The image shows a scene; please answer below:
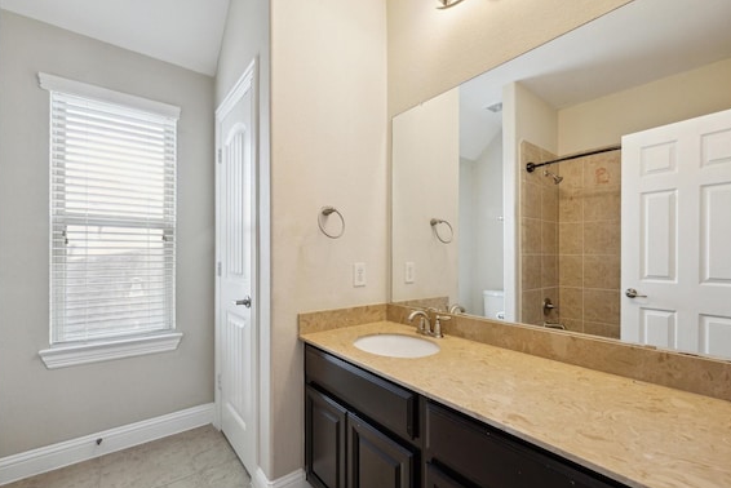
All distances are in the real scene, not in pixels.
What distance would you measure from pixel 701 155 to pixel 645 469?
34.9 inches

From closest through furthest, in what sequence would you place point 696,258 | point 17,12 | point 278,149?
point 696,258 < point 278,149 < point 17,12

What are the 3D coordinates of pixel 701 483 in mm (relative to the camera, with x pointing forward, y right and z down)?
(525, 579, 412)

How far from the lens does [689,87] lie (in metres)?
0.95

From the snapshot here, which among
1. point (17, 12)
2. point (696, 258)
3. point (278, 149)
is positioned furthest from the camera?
point (17, 12)

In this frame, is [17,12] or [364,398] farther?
[17,12]

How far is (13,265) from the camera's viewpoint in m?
1.82

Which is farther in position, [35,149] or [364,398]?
[35,149]

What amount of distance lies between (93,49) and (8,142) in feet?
2.38

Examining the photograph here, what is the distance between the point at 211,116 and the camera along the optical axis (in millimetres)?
2463

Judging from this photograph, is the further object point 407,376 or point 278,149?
point 278,149

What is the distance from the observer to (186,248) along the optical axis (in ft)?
7.68

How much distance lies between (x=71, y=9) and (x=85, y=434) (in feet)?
8.05

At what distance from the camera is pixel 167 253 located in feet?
7.47

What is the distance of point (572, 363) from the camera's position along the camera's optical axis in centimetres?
113

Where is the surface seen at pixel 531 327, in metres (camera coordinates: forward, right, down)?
(1.27, 0.67, 0.34)

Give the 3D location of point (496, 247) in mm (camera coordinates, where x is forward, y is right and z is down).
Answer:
(1458, 598, 17)

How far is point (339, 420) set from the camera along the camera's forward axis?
52.5 inches

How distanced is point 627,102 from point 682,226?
0.45 meters

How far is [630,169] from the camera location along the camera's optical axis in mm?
1065

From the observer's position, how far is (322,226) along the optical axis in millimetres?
1692

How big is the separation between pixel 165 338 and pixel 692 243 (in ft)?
8.91

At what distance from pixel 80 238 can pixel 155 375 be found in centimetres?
97
